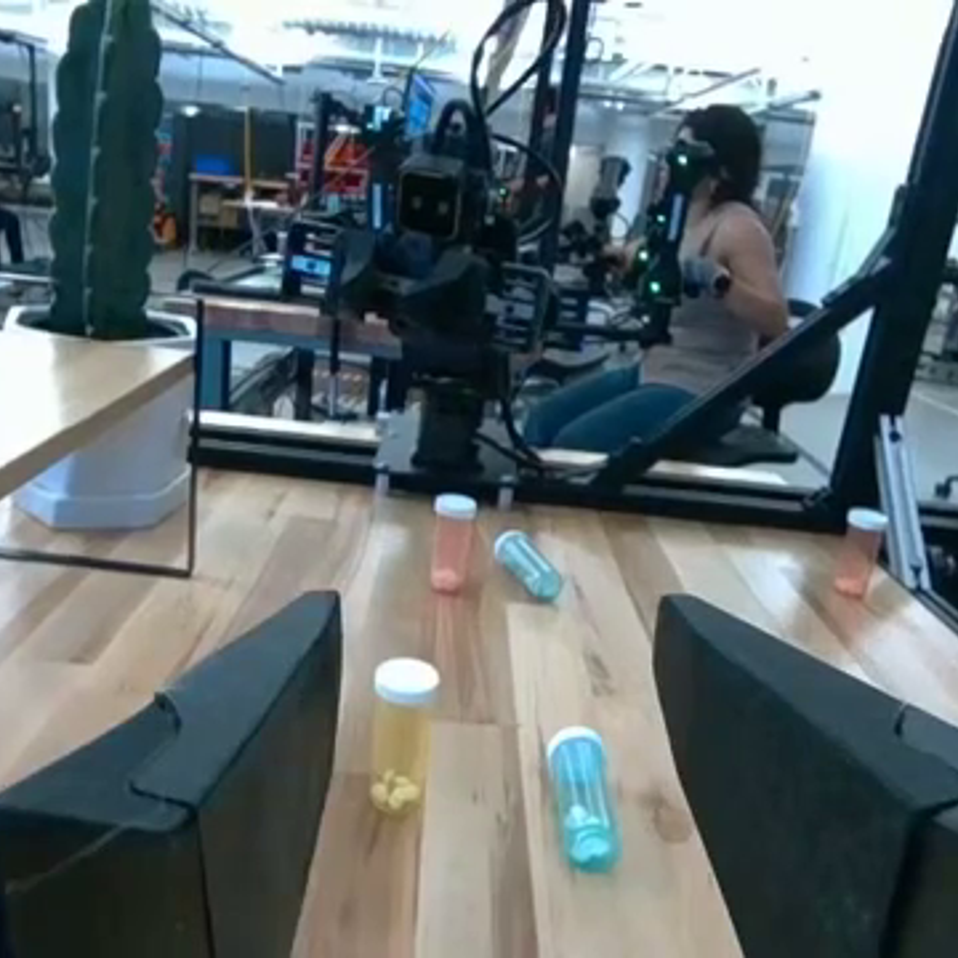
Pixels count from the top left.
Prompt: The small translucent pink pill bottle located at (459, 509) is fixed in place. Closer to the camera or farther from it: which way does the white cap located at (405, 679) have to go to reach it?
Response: farther

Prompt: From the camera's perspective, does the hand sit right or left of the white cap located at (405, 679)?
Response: right

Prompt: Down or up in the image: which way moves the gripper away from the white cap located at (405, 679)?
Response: up

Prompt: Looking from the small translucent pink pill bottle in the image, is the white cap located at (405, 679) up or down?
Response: down

